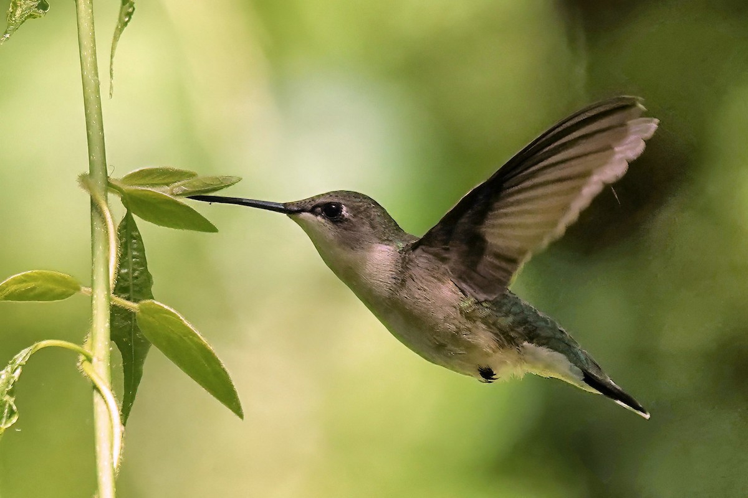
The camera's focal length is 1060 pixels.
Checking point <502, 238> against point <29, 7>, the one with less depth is point <29, 7>.
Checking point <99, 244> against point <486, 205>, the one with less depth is point <99, 244>.
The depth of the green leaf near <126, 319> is 0.17 m.
